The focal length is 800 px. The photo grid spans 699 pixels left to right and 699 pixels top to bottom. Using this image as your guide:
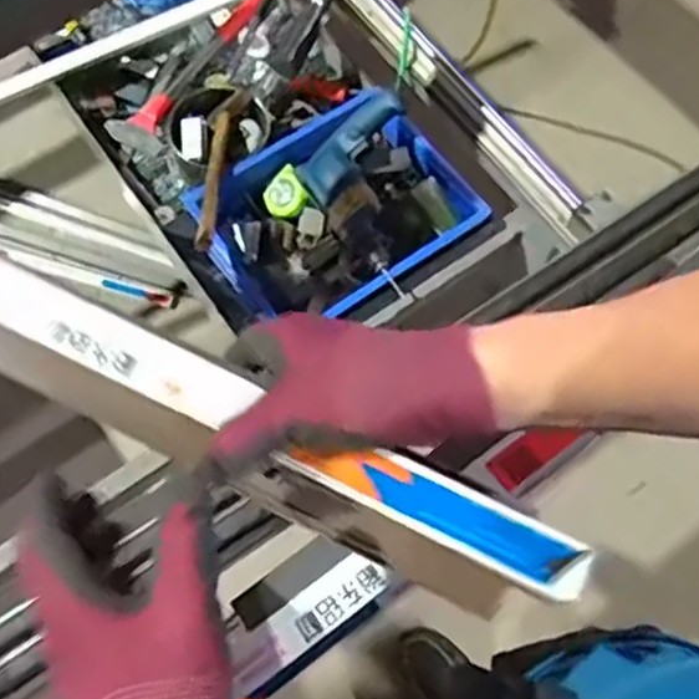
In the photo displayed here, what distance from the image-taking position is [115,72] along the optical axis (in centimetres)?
124.7

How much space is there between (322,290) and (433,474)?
68.9 centimetres

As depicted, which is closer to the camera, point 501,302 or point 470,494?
point 470,494

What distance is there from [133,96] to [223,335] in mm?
415

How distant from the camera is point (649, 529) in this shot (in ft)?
5.404

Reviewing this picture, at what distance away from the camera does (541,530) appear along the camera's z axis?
410mm

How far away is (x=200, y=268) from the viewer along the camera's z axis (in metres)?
1.104

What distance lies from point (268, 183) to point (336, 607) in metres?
0.764

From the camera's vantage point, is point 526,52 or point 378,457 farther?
point 526,52

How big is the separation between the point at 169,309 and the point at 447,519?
1318mm

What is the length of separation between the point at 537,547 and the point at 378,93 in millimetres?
812

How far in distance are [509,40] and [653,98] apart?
0.384 m

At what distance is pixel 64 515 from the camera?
0.406m

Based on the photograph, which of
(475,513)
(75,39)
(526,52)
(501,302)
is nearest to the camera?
(475,513)

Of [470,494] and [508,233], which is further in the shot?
[508,233]

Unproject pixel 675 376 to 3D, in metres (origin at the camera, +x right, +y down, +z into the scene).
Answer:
(0.157, 0.013, 0.395)

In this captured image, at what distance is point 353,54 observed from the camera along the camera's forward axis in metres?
1.230

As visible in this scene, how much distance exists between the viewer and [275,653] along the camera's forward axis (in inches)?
18.89

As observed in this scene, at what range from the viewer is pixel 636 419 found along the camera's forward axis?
1.358 feet

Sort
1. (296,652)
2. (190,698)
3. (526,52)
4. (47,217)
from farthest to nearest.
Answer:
(526,52), (47,217), (296,652), (190,698)

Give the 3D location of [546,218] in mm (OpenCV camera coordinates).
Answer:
(246, -165, 1014)

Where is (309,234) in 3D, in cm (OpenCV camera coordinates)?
(-5.7, -16.0, 110.4)

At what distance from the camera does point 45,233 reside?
171.5cm
